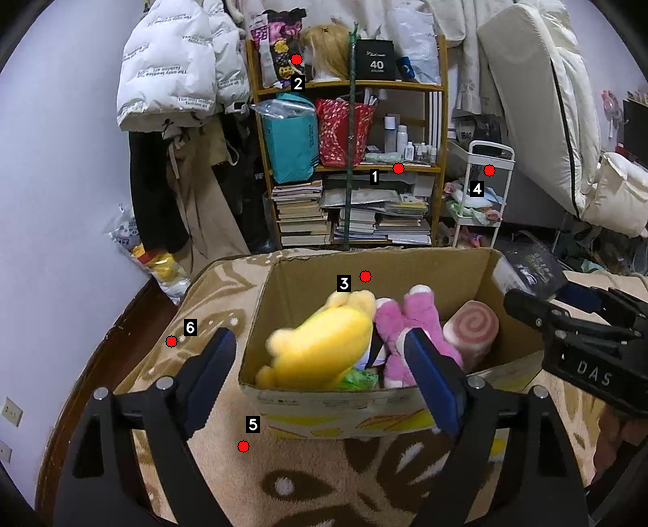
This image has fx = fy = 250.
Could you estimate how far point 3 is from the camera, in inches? 9.9 inches
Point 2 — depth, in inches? 26.3 inches
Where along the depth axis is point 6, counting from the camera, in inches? 12.3 inches
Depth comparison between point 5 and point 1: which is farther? point 1
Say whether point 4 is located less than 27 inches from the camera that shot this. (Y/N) N
